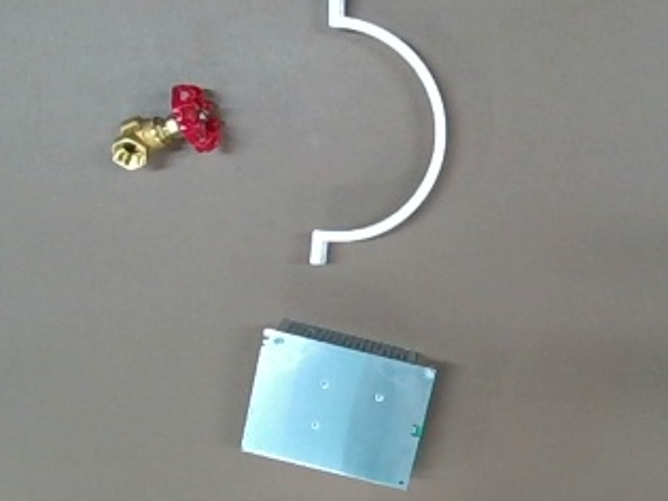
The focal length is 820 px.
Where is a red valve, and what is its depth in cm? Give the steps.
Pixel: (194, 109)
Edges: (183, 85), (211, 149)
Apparent size = √((211 − 183)² + (149 − 85)²) = 70 px
Physical size ≈ 4.9 cm
Depth = focal length × physical size / apparent size = 820 × 4.9 / 70 = 57.4 cm
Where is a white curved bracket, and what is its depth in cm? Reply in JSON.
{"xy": [340, 22], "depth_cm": 58.2}
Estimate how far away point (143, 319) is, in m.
0.647
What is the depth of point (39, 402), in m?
0.661
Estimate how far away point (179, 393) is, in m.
0.655
